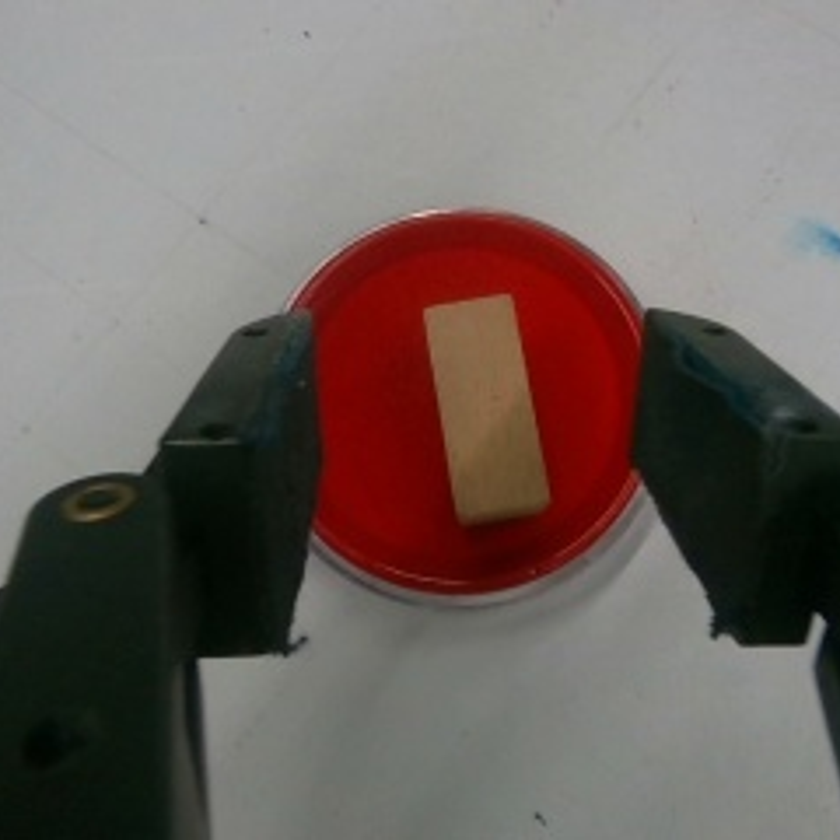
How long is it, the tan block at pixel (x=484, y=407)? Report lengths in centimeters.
4cm

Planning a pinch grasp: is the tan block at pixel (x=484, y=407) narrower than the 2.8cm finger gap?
Yes

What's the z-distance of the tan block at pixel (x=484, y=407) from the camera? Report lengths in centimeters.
12cm

